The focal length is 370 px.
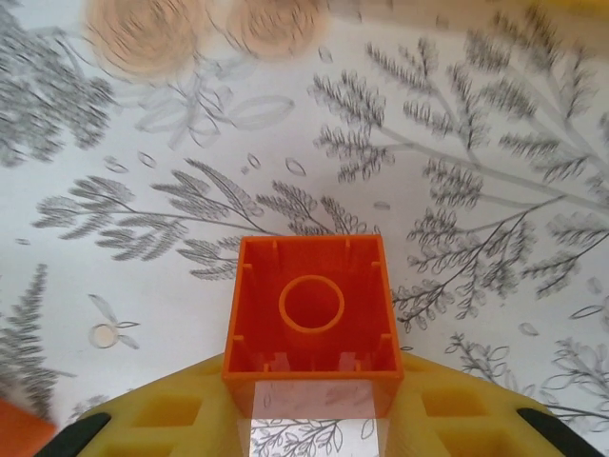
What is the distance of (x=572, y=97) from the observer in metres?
0.113

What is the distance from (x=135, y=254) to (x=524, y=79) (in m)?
0.134

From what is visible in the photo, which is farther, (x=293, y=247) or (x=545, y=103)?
(x=545, y=103)

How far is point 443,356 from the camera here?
113 millimetres

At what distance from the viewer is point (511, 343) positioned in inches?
4.42

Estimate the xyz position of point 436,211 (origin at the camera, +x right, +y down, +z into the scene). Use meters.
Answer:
(0.040, -0.005, 0.114)

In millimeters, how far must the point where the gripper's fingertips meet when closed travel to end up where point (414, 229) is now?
52

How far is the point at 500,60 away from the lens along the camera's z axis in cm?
11.4

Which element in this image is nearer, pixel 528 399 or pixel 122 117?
pixel 528 399

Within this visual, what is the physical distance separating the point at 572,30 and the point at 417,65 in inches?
1.91

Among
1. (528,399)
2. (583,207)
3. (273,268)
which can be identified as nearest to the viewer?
(528,399)

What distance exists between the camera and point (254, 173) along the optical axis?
117 mm

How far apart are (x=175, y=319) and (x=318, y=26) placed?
103 mm

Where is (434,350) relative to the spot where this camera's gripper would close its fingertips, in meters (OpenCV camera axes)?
(0.038, 0.002, 0.020)

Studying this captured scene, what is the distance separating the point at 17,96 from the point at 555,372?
19.2 centimetres

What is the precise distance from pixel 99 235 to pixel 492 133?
0.128m

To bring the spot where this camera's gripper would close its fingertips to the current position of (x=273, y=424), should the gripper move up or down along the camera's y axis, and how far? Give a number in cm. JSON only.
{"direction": "down", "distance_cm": 2.5}

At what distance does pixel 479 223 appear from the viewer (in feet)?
0.372

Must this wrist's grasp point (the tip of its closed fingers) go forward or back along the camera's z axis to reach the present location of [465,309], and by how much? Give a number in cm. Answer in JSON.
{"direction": "forward", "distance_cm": 2.0}

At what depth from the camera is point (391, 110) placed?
115mm

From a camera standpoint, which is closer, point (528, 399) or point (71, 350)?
point (528, 399)

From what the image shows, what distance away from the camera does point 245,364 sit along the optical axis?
78 mm

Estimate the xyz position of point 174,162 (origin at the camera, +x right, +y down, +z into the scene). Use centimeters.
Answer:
(-4.2, -2.1, 11.8)

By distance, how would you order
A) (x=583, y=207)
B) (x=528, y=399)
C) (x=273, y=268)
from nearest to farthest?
(x=528, y=399) → (x=273, y=268) → (x=583, y=207)

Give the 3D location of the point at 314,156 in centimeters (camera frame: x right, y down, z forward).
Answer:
(0.2, -2.2, 11.6)

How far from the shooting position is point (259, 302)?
85mm

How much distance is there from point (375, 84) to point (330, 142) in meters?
0.023
